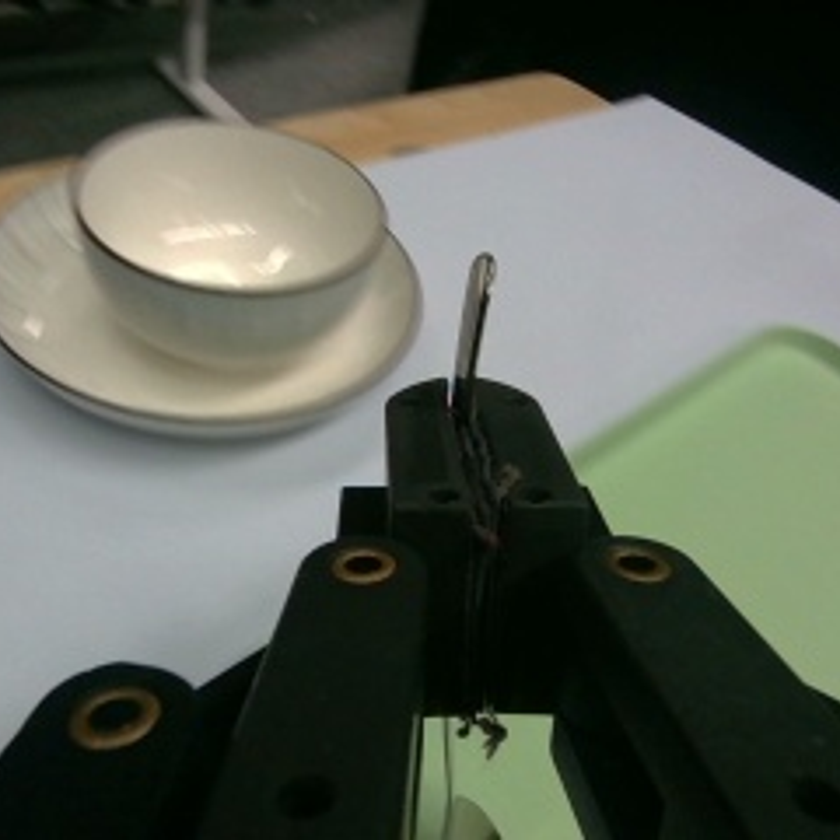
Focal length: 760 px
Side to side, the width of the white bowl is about 11 cm.
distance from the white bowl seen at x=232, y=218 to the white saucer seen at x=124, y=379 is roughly 8 cm
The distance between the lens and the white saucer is 30 cm.
